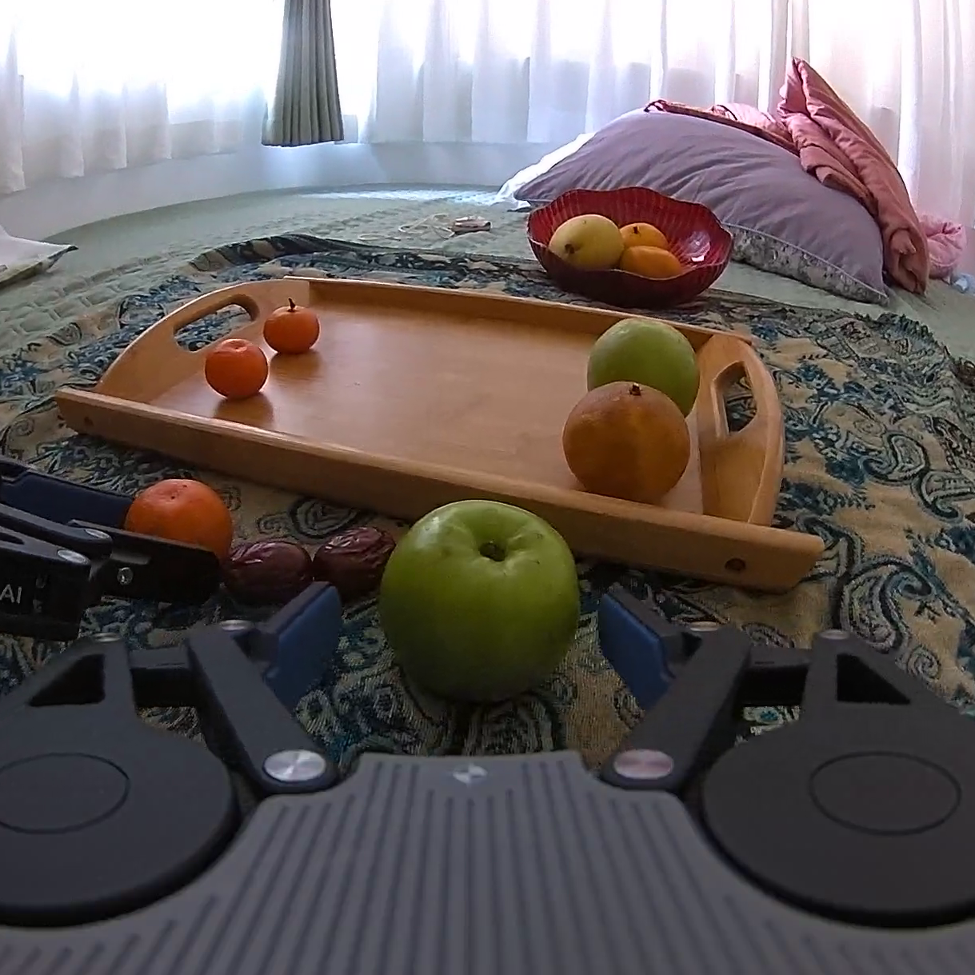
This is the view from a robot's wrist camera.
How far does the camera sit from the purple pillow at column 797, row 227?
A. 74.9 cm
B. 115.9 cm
A
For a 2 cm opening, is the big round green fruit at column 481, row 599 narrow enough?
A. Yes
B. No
B
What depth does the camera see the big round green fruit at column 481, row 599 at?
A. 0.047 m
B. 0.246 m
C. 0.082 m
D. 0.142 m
D
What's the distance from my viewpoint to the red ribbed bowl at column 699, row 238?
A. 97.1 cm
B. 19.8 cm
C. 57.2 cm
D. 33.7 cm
C
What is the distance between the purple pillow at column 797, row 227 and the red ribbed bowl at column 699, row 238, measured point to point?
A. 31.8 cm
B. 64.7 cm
A
